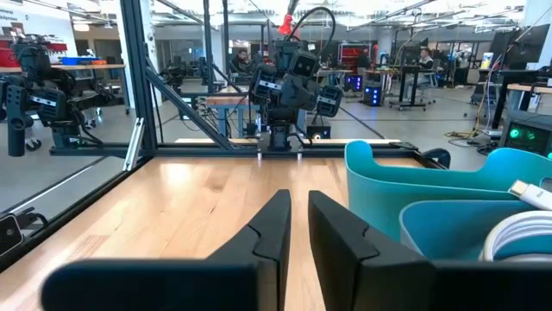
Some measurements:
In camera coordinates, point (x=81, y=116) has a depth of 783 mm.
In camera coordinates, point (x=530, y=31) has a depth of 3461 mm.
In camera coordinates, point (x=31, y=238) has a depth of 403 mm.
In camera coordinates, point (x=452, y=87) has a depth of 5616 mm.
